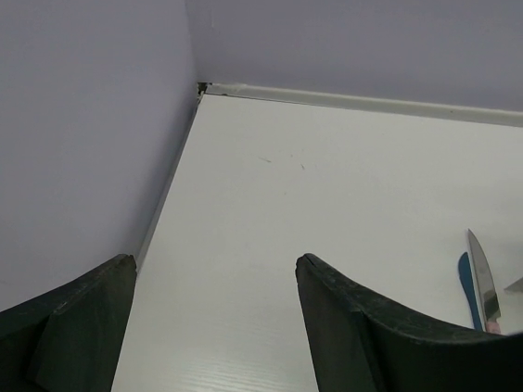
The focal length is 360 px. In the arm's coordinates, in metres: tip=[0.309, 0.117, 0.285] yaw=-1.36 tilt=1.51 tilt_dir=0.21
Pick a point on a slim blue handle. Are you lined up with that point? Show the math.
Slim blue handle: at (464, 267)
Spot straight below the gripper: (237, 387)
Error right in the image ≈ 0.277 m
Error up in the image ≈ 0.127 m
Image right, in the arm's axes = (cos(yaw), sin(yaw)) = (cos(-1.36), sin(-1.36)) = (0.209, -0.978)
Image up, in the arm's axes = (-sin(yaw), cos(yaw)) = (0.978, 0.209)
Move = error right * image right + error up * image up = 0.277 * (0.209, -0.978) + 0.127 * (0.978, 0.209) = (0.182, -0.244) m
Goal = tip + move = (0.309, 0.117) + (0.182, -0.244) = (0.491, -0.127) m
Length of the move = sqrt(0.182^2 + (-0.244)^2) = 0.304 m
Lined up (within 0.02 m)? 0.304 >= 0.02, so no
